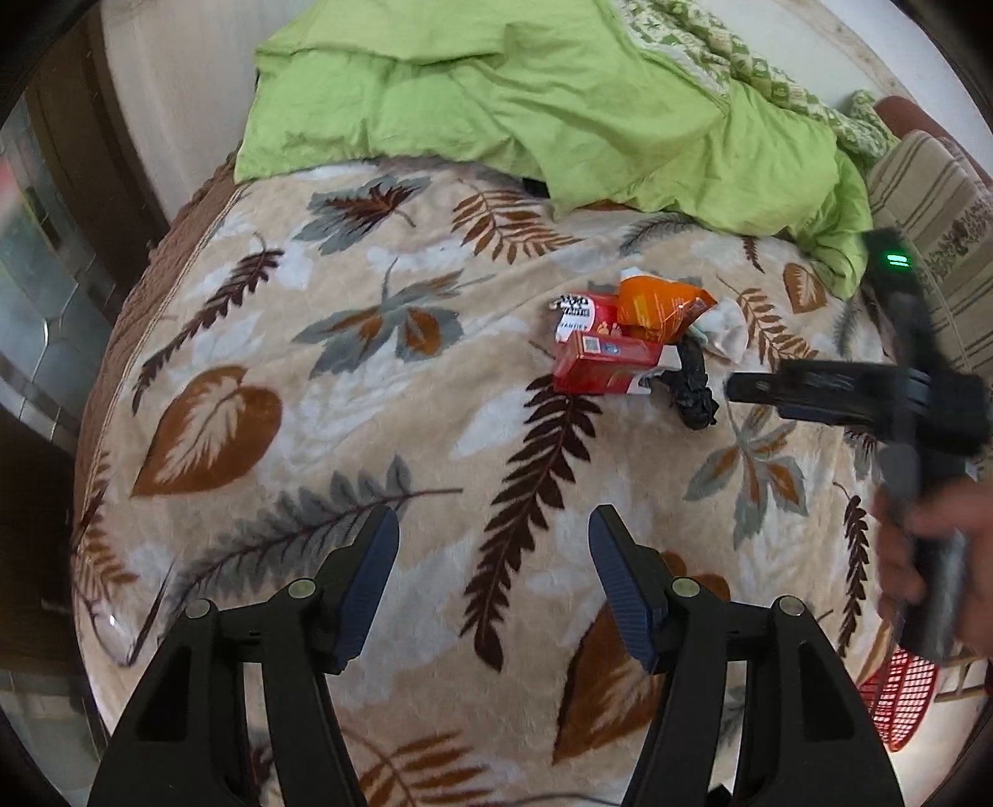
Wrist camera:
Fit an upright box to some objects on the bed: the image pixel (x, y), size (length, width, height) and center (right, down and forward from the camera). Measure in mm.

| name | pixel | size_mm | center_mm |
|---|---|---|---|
| red cardboard box | [587, 363] | [91, 22, 53] | [89, -24, 279] |

